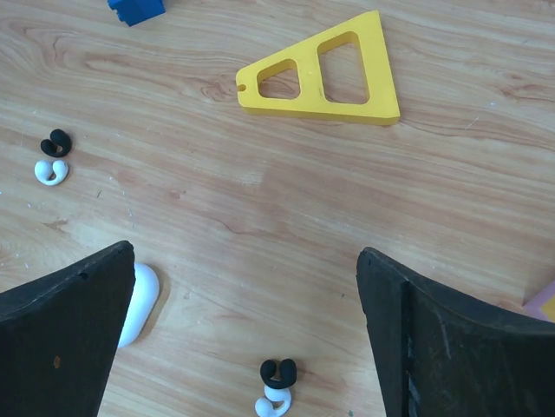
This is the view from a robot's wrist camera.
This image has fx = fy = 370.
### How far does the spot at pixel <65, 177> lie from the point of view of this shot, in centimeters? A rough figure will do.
Close to 33 cm.

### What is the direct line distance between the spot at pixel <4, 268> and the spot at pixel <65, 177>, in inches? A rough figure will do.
Approximately 4 in.

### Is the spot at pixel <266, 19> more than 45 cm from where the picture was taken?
no

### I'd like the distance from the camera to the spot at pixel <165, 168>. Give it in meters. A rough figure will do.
I'd estimate 0.32 m.

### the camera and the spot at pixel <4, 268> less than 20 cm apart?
no

